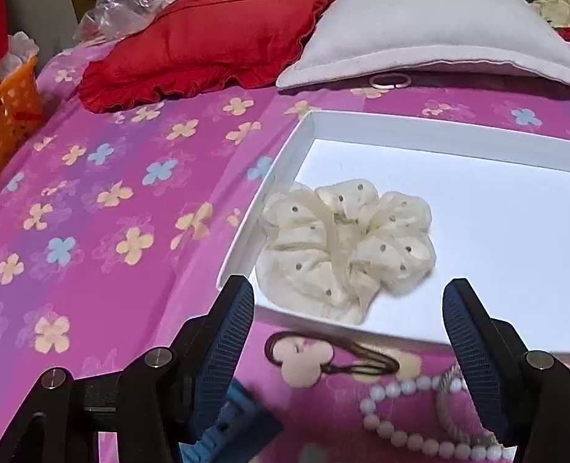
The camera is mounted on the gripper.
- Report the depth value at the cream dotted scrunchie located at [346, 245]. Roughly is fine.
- About 9 in.
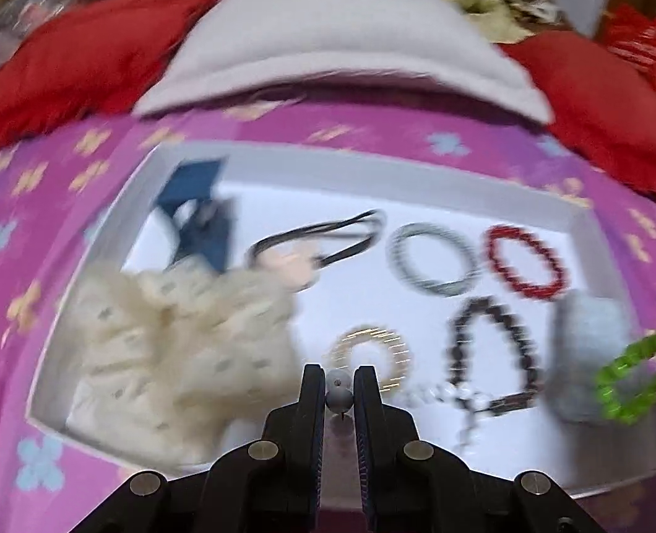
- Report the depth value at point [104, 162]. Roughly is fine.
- About 11 in.
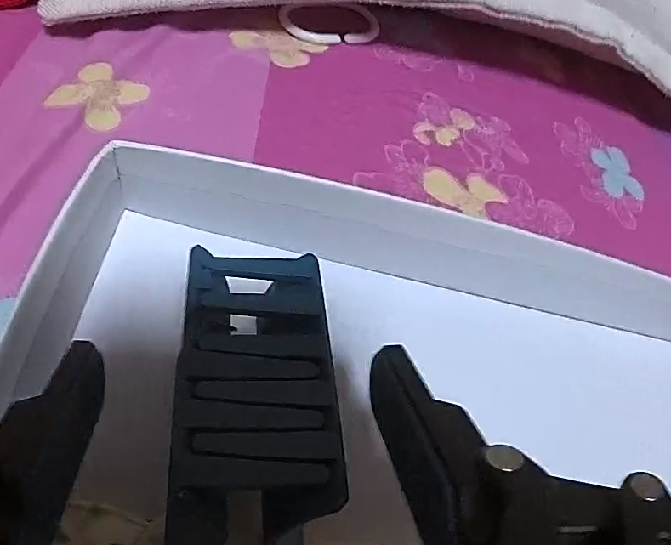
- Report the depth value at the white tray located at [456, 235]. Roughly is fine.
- About 6 in.
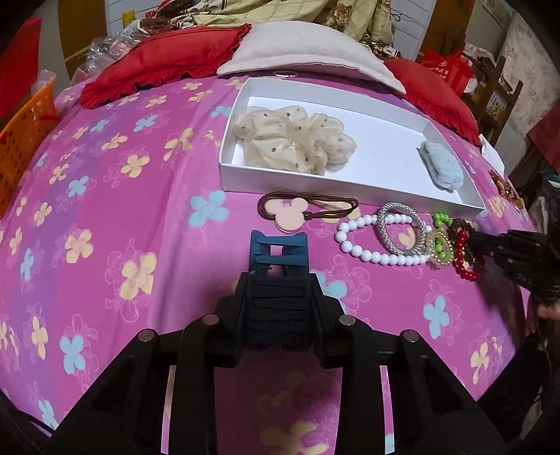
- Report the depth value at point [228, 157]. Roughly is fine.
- About 8 in.
